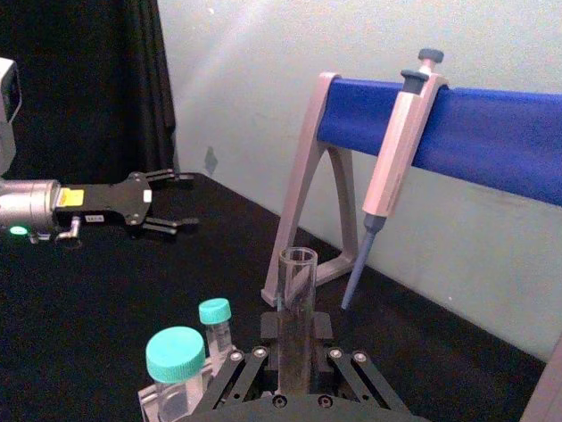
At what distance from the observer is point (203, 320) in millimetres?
241

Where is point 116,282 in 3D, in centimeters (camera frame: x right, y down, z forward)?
(-22.5, 9.8, 47.6)

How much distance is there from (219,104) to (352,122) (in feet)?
1.644

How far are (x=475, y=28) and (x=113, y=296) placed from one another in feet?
1.679

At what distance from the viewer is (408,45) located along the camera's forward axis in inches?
16.05

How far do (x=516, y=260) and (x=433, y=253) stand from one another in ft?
0.307

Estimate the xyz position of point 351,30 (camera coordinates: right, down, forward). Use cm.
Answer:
(9.4, -23.9, 46.3)

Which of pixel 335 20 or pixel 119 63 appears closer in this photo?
pixel 335 20

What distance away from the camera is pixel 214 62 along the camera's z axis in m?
0.750

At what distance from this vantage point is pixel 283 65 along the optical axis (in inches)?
23.05

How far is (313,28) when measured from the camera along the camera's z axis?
0.515 metres

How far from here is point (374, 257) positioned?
519 millimetres

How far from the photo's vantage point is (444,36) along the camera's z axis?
1.224 ft

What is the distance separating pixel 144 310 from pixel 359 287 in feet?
0.913

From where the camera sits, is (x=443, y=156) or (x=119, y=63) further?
(x=119, y=63)

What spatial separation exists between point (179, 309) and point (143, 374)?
0.099 meters

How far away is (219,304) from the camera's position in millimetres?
244

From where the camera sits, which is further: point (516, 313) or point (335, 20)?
point (335, 20)

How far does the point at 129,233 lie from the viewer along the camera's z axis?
0.381m

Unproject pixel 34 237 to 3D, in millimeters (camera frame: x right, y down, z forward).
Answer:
(-277, 30, 389)

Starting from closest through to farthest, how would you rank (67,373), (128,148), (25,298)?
1. (67,373)
2. (25,298)
3. (128,148)

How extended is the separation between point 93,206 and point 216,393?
321 millimetres

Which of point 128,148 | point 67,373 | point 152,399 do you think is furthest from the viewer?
point 128,148
